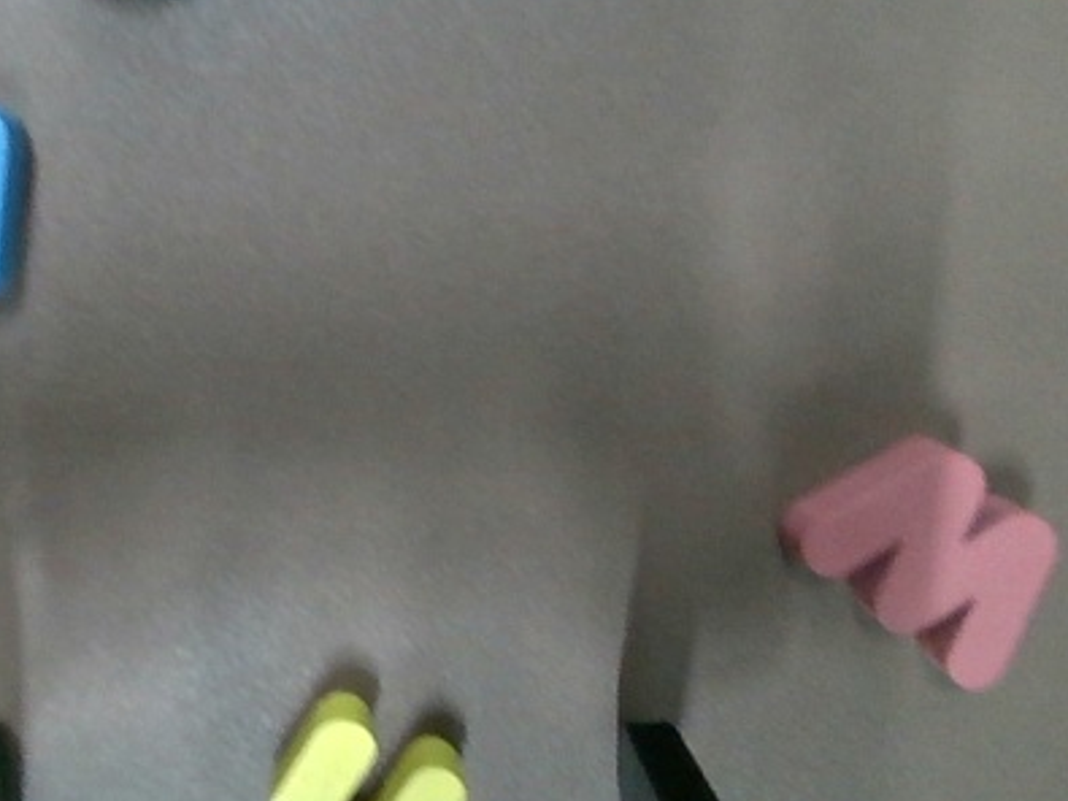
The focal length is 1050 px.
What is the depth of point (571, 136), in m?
0.134
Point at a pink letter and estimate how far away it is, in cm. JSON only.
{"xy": [926, 556], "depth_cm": 13.9}
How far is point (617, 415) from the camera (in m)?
0.142
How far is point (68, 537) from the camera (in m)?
0.142
